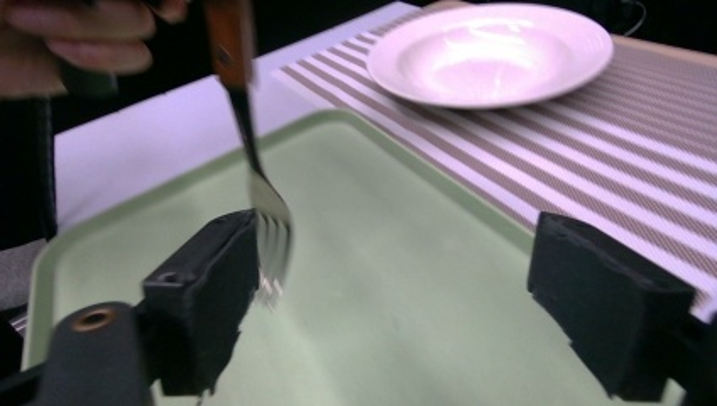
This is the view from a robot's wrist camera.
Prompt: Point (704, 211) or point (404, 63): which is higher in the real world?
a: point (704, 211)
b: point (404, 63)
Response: b

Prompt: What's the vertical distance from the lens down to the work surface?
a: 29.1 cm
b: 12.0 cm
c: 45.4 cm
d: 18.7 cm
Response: d

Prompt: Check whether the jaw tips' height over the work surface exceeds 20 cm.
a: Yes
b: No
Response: b

